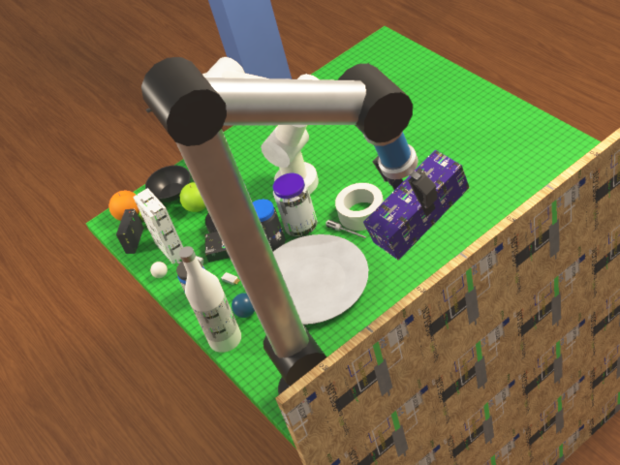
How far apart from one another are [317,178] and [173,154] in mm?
1808

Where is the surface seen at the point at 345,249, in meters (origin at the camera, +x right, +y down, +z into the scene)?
(0.084, 0.040, 2.257)

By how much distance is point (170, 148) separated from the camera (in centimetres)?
416.2

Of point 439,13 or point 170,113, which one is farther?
point 439,13

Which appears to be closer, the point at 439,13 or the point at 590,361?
the point at 590,361

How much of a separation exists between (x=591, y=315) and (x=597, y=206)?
387 mm

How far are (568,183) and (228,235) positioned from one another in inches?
31.46

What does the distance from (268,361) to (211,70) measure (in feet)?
2.501

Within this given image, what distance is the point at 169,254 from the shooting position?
233.4cm

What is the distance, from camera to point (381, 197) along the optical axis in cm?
230.3

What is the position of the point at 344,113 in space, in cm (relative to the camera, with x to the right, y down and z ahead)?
(5.5, -19.1, 153.5)

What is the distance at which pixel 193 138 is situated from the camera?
4.627 feet

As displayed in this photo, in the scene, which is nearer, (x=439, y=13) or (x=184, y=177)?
(x=184, y=177)

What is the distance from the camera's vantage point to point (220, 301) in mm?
2040

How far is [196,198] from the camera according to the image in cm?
242.0

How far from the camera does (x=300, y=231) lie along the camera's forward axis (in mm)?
2313

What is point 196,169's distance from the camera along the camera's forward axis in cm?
148.6
